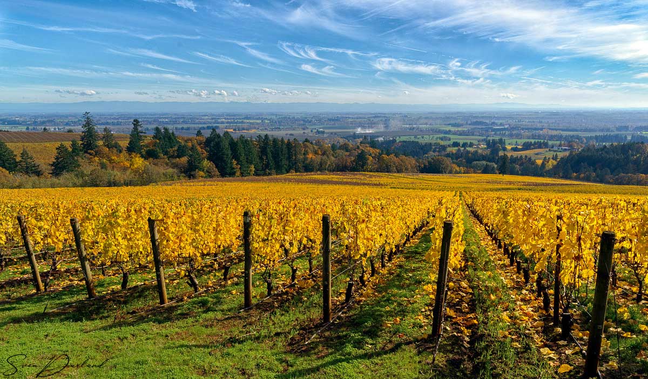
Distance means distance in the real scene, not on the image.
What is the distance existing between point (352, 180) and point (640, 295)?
5681cm

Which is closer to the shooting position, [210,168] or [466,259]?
[466,259]

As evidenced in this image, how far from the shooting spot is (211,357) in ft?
17.5

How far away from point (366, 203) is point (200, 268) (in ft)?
20.7

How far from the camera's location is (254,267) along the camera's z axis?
8.91 metres

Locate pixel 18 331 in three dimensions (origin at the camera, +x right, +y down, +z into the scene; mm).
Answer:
(-6436, 2988, 6305)

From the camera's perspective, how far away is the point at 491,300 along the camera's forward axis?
7.11 m

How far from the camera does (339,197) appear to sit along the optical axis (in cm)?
2395

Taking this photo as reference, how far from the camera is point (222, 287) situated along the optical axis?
862 cm

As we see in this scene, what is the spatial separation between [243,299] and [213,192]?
31.2 metres

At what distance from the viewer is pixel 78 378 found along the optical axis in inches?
188

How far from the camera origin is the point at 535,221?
7.16 metres

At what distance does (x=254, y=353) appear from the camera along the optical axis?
541 cm

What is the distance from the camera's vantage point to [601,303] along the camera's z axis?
419 cm

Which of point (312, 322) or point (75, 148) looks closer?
point (312, 322)

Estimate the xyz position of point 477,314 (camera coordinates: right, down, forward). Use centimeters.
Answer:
(329, 270, 645)

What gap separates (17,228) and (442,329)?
584 inches

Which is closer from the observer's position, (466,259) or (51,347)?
(51,347)

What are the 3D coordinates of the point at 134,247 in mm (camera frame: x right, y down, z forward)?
(-5324, 1621, 8406)

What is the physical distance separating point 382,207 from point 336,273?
4.20 metres

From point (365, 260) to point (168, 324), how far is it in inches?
198

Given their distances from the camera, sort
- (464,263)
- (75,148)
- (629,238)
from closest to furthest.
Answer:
(629,238)
(464,263)
(75,148)

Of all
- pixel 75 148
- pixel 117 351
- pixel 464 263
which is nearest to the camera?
pixel 117 351
